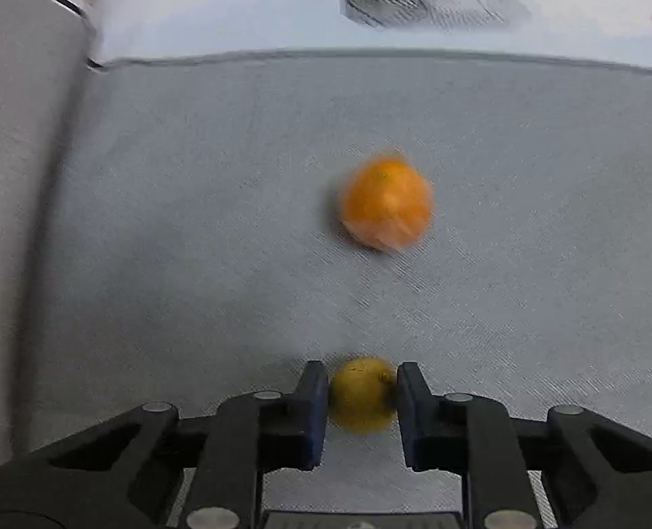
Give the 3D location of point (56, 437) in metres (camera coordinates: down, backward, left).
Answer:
(0.073, -0.185, 0.115)

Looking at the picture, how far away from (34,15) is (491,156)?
0.241m

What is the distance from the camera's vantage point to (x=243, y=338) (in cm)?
20.4

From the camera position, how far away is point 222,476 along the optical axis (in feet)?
0.244

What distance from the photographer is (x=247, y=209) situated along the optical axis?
23.2 centimetres

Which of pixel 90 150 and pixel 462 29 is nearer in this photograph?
pixel 90 150

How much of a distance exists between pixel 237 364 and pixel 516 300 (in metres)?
0.120

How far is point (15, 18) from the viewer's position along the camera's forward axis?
0.183 m

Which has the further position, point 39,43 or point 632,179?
point 632,179

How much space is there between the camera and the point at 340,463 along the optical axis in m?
0.181

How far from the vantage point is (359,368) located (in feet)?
0.498

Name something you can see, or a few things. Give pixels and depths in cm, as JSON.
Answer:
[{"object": "small yellow fruit", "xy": [361, 401], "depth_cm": 14.6}, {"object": "orange", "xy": [386, 204], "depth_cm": 19.4}]

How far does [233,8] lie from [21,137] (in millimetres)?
173

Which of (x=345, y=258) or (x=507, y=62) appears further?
(x=507, y=62)

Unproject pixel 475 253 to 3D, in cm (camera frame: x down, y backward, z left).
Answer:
(-0.5, -22.0, -6.6)

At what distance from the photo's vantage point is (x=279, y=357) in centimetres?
20.1

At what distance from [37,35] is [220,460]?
0.730 feet

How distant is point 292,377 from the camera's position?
197 mm
